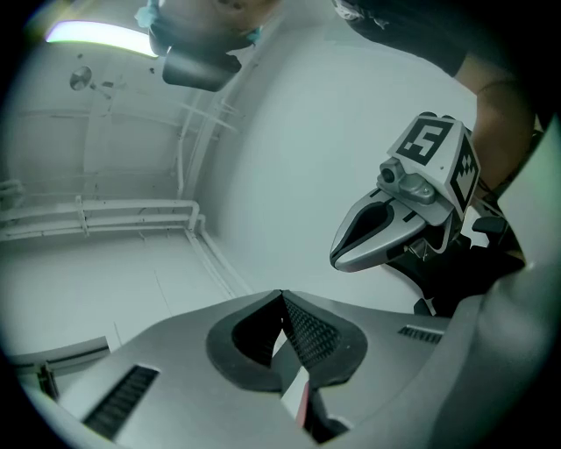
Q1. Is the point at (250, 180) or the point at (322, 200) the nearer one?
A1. the point at (322, 200)

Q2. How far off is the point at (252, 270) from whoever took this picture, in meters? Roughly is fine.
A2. roughly 1.7 m

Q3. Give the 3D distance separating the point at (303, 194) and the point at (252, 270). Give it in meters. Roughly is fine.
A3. roughly 1.2 m

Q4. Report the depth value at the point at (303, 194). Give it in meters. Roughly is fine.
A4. roughly 1.3 m

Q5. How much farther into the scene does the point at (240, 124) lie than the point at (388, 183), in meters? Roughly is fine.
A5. roughly 1.5 m

